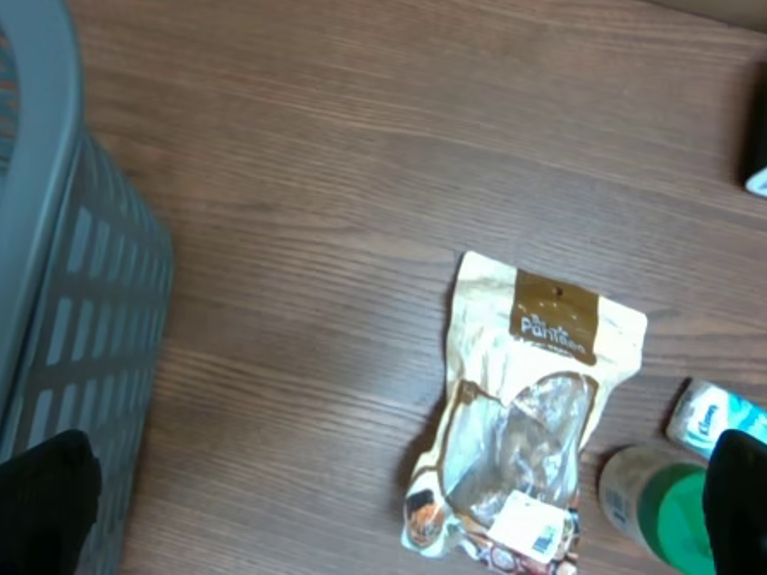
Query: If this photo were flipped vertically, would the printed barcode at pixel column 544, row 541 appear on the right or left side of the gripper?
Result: right
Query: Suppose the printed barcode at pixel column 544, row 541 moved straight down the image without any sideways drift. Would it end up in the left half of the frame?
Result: no
